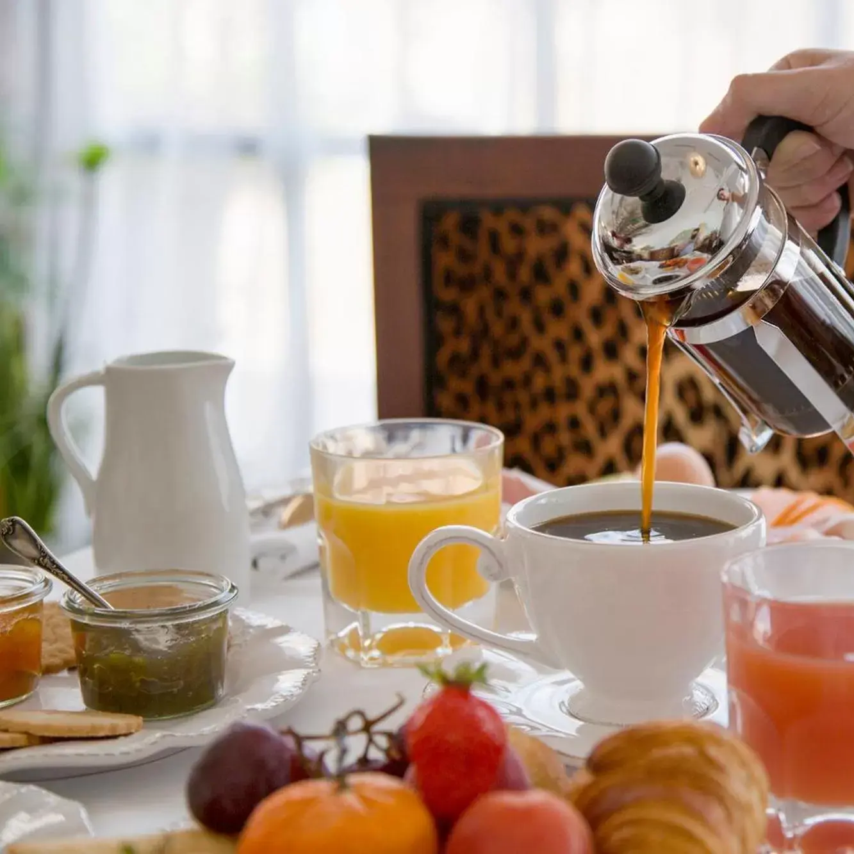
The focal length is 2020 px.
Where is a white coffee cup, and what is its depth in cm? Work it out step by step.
Position in the image: (608, 594)
Opposite edges: (409, 578), (719, 604)
Apparent size = sqrt((719 - 409)^2 + (604 - 578)^2) = 311 px
Real size: about 11.3 cm
Distance = focal length * real size / apparent size = 2020 * 11.3 / 311 = 73.4 cm
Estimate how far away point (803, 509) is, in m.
0.974
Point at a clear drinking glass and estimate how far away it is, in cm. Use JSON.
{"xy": [851, 687], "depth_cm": 63.2}
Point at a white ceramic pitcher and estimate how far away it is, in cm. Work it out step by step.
Position in the image: (161, 467)
Opposite edges: (133, 357), (187, 567)
Apparent size = sqrt((187 - 133)^2 + (567 - 357)^2) = 217 px
Real size: about 9.4 cm
Distance = focal length * real size / apparent size = 2020 * 9.4 / 217 = 87.5 cm
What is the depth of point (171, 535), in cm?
86.6
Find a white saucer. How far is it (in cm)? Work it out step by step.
Position in the image: (555, 703)
Opposite edges: (475, 692), (726, 713)
Apparent size = sqrt((726 - 475)^2 + (713 - 692)^2) = 252 px
Real size: about 9.4 cm
Distance = focal length * real size / apparent size = 2020 * 9.4 / 252 = 75.3 cm
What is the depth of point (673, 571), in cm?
72.2
